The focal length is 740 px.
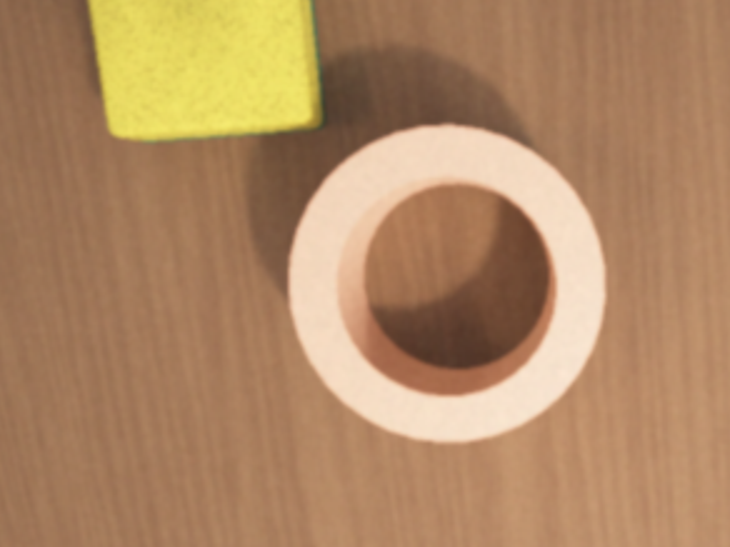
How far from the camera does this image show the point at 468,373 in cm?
29.4

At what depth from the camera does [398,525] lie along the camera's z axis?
313 millimetres

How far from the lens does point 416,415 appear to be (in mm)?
259

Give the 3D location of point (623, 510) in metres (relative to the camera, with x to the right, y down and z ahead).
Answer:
(0.110, 0.102, 0.294)

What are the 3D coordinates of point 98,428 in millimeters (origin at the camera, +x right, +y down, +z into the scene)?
(-110, 68, 335)

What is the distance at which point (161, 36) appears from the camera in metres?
0.289

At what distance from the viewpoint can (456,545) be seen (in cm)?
30.9

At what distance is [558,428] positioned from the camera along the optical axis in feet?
0.973

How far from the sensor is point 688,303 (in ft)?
0.928

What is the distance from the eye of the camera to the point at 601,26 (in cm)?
28.3

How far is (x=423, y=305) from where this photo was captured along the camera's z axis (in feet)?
0.998

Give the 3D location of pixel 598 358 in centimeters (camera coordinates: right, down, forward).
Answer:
(9.6, 3.5, 29.1)
